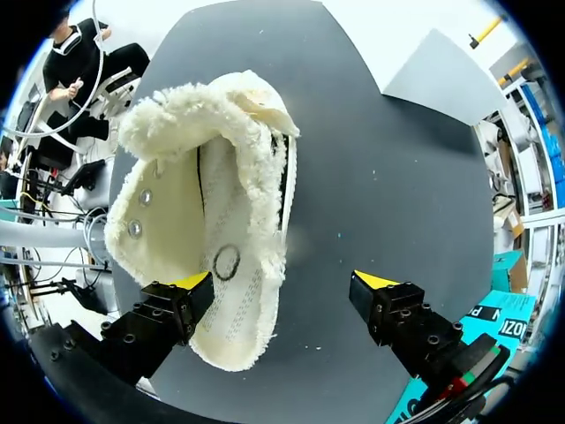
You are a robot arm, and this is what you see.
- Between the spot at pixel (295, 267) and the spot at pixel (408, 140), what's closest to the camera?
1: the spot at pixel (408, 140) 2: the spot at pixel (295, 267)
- 2: the spot at pixel (295, 267)
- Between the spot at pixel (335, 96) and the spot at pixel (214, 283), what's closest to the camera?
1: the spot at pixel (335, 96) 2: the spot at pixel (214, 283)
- 2: the spot at pixel (214, 283)
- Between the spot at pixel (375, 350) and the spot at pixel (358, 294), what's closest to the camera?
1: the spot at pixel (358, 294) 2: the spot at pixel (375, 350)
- 1: the spot at pixel (358, 294)
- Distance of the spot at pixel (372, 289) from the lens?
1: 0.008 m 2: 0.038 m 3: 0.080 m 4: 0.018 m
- 3: 0.080 m
